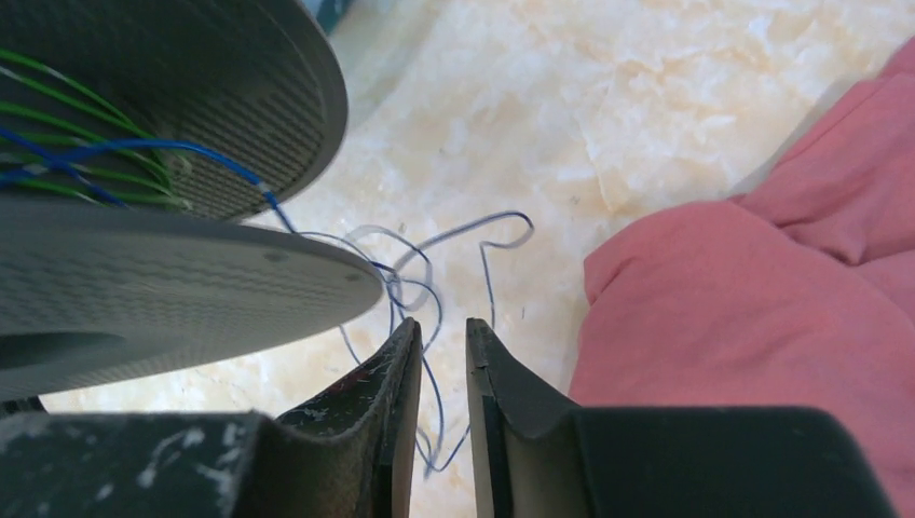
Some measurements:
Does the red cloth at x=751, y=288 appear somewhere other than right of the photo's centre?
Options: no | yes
no

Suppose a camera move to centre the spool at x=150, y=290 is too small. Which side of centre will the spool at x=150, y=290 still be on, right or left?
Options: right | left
left

